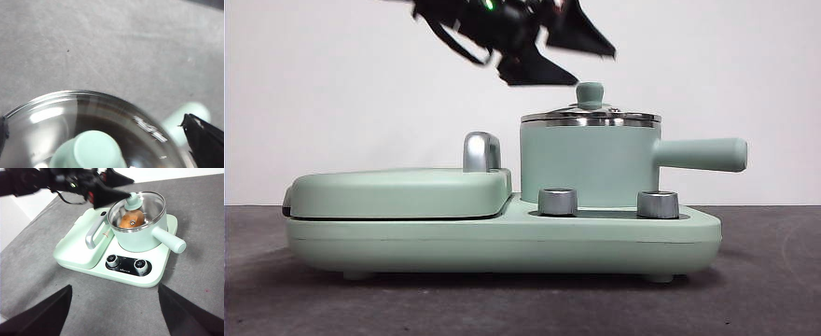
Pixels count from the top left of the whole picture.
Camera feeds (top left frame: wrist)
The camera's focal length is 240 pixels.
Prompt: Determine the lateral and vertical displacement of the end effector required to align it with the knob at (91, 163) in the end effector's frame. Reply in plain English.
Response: Shift it 0.4 centimetres to the left and 2.5 centimetres down.

